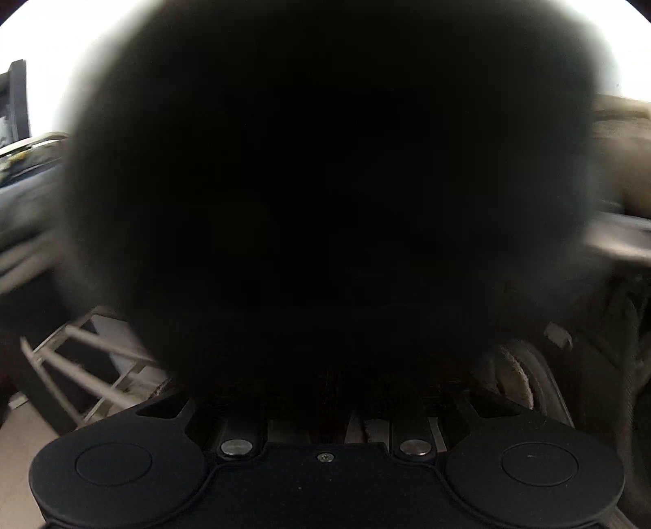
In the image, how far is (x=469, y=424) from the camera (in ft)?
0.204

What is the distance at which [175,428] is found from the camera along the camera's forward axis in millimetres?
59

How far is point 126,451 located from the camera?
4.8 centimetres

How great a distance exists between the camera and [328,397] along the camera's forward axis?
84mm

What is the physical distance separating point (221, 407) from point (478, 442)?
65 millimetres

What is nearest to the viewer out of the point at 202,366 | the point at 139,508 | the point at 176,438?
the point at 139,508

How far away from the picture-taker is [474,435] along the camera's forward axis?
0.189 feet

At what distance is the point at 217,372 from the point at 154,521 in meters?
0.048

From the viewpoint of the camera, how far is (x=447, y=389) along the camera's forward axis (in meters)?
0.079

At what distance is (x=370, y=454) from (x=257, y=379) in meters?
0.039

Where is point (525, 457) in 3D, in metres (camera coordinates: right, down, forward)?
(0.041, 0.036, 0.047)

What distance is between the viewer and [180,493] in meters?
0.041

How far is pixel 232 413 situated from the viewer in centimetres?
6.9

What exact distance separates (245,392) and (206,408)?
12mm

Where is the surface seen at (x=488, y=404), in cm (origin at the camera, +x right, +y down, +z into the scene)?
(4.5, 3.3, 7.3)

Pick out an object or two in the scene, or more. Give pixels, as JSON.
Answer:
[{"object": "large dark blurred mass", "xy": [325, 195]}]

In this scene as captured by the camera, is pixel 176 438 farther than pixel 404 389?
No

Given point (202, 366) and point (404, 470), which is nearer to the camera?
point (404, 470)
